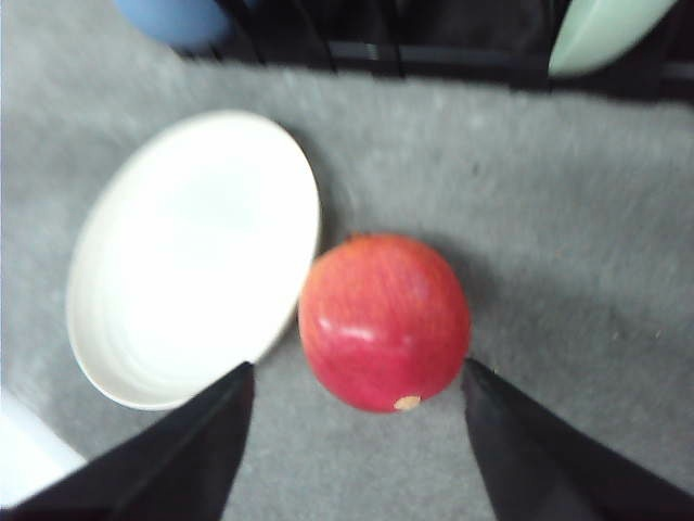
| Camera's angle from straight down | 33 deg |
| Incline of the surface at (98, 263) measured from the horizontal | 47 deg |
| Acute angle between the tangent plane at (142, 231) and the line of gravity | 69 deg |
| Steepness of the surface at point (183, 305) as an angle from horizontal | 2 deg |
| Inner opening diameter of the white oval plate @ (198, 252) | 7.4 in |
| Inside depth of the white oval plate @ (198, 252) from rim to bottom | 0.9 in |
